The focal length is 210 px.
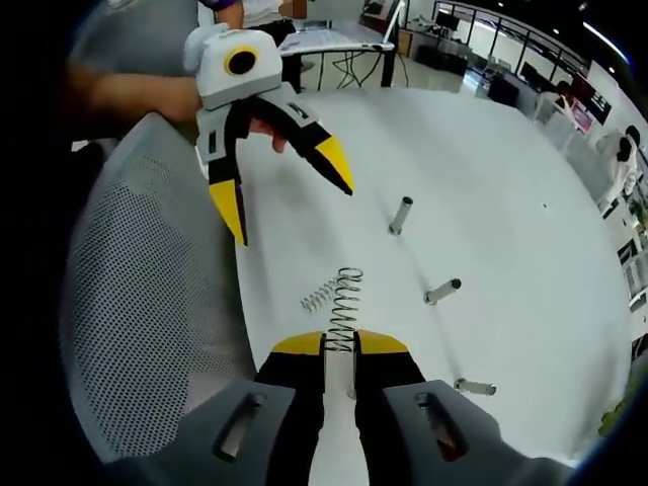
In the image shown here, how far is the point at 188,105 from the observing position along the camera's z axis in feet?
0.565

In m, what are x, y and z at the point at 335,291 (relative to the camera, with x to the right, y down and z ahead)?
(0.003, 0.052, 0.213)

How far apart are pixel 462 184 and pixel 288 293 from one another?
1.021 feet

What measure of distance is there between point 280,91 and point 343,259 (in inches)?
7.25

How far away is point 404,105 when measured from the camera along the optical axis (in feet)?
1.430

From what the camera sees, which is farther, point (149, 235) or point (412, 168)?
point (412, 168)

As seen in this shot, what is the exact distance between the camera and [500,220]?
0.269 meters

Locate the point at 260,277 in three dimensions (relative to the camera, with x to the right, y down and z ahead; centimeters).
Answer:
(-7.9, 4.2, 22.4)

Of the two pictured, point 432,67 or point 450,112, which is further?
point 432,67

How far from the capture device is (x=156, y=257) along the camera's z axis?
160 mm

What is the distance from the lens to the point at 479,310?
202mm

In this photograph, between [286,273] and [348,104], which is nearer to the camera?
[286,273]

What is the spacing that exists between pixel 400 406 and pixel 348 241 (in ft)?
0.679

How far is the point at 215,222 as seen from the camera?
0.260m

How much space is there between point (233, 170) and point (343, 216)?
0.156m

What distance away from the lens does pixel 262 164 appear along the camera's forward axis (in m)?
0.315

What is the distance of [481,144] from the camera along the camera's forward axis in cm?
37.8

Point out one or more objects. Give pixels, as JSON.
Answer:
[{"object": "grey mesh chair", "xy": [152, 284]}]
